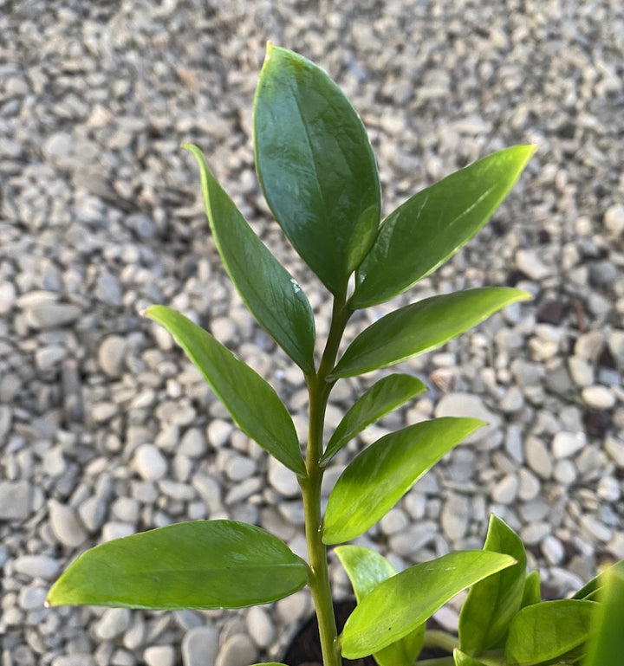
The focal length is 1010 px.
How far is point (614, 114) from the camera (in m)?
0.65
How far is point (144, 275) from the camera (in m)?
0.54
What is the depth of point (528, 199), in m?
0.60
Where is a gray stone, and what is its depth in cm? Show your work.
Pixel: (469, 410)
Endpoints: (441, 397), (497, 429)
Size in pixels = √((497 − 441)² + (429 − 397)²) = 64 px
Real size ≈ 3.2 cm
Depth = focal length × real size ÷ size in pixels = 1010 × 3.2 ÷ 64 = 50.5 cm
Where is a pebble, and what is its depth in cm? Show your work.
Pixel: (66, 525)
Endpoints: (50, 500), (78, 546)
Size in pixels = √((78 − 50)² + (546 − 500)²) = 54 px
Real size ≈ 2.4 cm
Depth = focal length × real size ÷ size in pixels = 1010 × 2.4 ÷ 54 = 44.9 cm
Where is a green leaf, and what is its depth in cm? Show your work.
Pixel: (185, 570)
Endpoints: (55, 583), (304, 562)
Size in pixels = √((304 − 55)² + (583 − 562)²) = 250 px
Real size ≈ 6.5 cm
Depth = focal length × real size ÷ size in pixels = 1010 × 6.5 ÷ 250 = 26.3 cm
